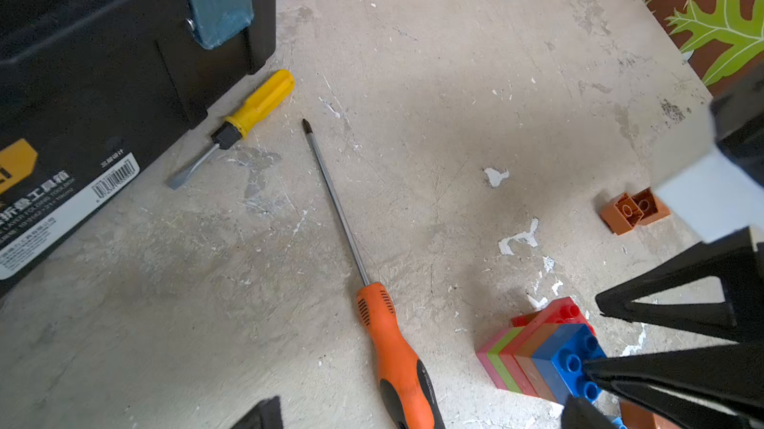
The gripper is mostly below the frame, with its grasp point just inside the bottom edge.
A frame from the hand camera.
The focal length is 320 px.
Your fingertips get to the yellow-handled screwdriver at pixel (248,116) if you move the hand 14 cm to the left, 5 cm up and 20 cm forward.
